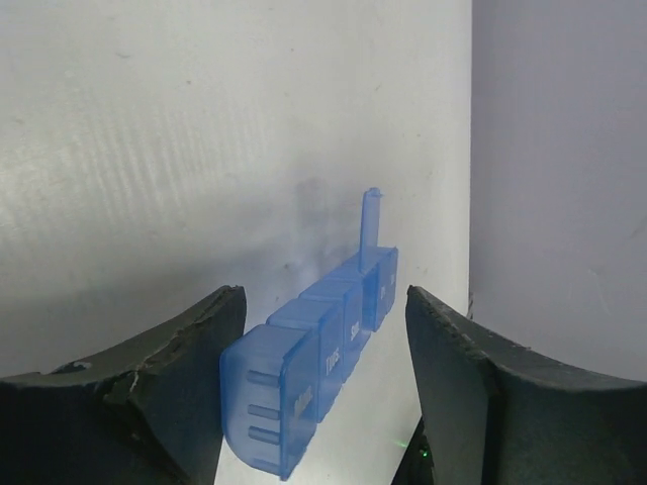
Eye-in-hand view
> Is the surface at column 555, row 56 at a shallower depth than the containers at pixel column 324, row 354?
No
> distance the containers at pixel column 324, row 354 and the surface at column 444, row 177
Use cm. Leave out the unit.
32.2
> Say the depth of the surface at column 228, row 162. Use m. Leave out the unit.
0.153
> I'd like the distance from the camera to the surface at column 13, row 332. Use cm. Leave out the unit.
9.7
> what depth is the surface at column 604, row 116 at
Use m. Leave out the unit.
0.471
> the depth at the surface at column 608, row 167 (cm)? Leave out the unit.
49.0
